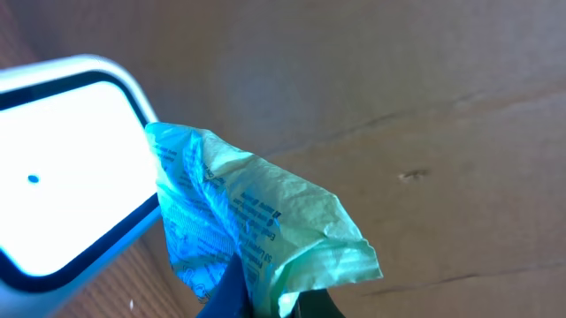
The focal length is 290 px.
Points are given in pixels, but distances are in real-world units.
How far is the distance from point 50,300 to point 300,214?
101 mm

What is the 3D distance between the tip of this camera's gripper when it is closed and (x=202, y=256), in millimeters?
28

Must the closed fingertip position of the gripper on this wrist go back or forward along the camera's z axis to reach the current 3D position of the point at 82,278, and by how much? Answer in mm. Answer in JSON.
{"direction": "forward", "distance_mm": 20}

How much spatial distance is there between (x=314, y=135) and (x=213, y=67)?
0.288ft

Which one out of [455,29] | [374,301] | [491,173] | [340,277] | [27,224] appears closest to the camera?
[340,277]

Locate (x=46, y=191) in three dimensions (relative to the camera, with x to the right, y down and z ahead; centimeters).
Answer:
(-9.0, 1.3, 10.9)

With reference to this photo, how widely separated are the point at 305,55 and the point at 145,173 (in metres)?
0.125

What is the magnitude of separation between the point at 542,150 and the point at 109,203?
0.258 meters

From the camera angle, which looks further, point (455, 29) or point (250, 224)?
point (455, 29)

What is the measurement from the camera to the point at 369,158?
207mm

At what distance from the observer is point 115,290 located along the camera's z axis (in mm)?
201

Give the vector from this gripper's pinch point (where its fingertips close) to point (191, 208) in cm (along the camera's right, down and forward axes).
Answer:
(-3.1, -1.7, 0.6)

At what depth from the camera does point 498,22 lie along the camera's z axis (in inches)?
6.70

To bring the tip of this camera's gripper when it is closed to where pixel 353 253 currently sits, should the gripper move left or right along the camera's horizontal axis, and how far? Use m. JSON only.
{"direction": "right", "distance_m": 0.019}

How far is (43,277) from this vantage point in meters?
0.103

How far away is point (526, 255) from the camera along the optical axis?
0.692 feet

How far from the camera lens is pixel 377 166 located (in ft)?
0.683

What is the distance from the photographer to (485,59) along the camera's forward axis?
177 millimetres

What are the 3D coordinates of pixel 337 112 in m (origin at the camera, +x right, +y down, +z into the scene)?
(0.040, -0.032, 0.202)

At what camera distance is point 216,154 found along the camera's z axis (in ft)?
0.321

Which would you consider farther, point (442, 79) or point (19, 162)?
point (442, 79)

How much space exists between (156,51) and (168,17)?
2.6 cm

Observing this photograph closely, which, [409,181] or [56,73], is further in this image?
[409,181]

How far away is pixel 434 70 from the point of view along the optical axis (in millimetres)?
183

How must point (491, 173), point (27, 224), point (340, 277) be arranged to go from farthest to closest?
point (491, 173)
point (27, 224)
point (340, 277)

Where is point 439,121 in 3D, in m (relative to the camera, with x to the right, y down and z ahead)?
(0.107, -0.024, 0.192)

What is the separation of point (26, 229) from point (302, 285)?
0.336 ft
